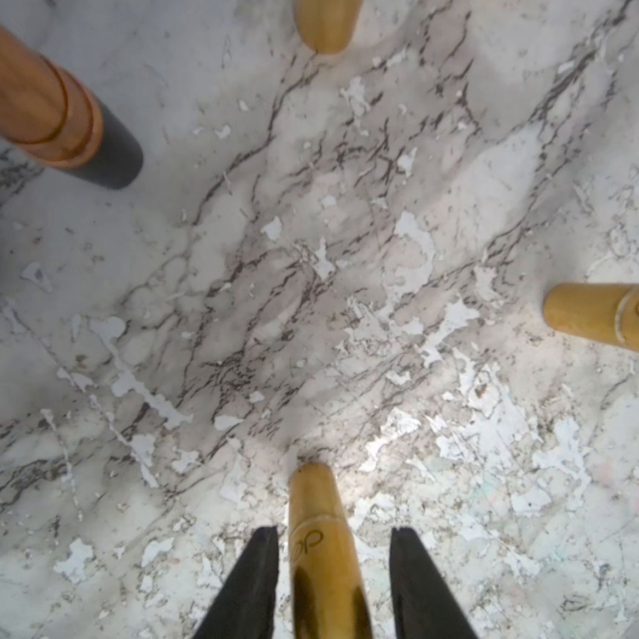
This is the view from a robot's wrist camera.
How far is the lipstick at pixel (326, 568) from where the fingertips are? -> 0.6 centimetres
